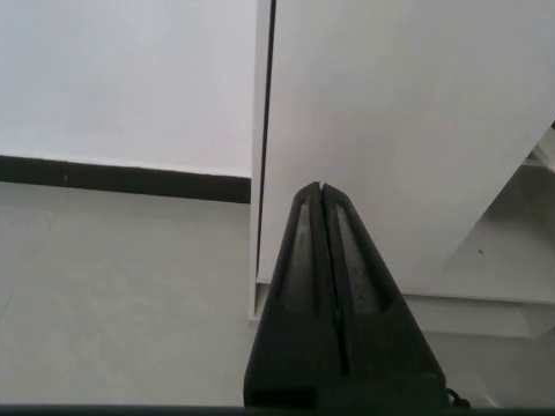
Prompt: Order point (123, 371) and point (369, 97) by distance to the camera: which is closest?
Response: point (369, 97)

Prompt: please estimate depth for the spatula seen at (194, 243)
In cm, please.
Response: No spatula in view, so I can't say.

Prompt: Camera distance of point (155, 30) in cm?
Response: ~49.0 cm

